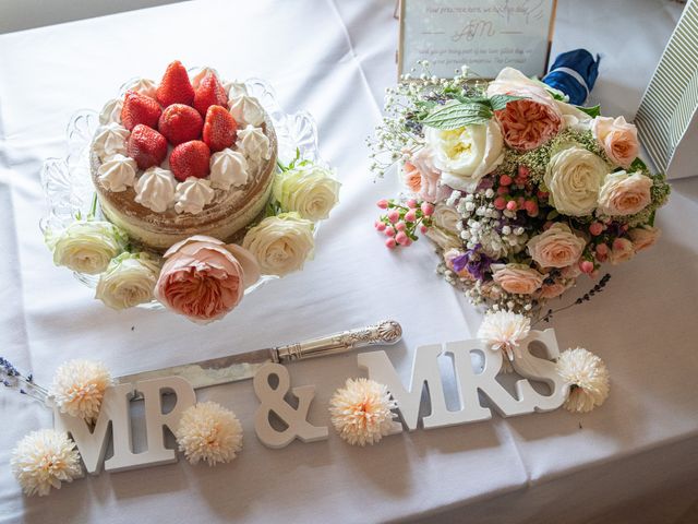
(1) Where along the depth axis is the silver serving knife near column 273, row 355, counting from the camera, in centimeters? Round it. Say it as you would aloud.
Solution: ninety centimetres
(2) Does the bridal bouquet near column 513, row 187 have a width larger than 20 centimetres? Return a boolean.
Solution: true
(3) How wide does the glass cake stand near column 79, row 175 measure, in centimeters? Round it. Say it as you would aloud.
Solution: twenty-six centimetres
